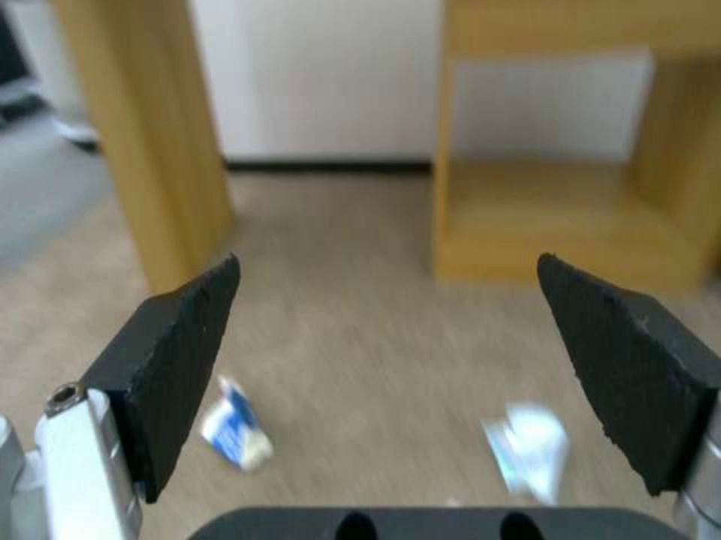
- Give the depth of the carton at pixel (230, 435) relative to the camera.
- 23.9 inches.
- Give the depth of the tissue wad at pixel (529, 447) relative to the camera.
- 21.3 inches.
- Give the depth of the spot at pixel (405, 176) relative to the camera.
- 50.7 inches.
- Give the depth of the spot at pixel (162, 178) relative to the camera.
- 33.1 inches.
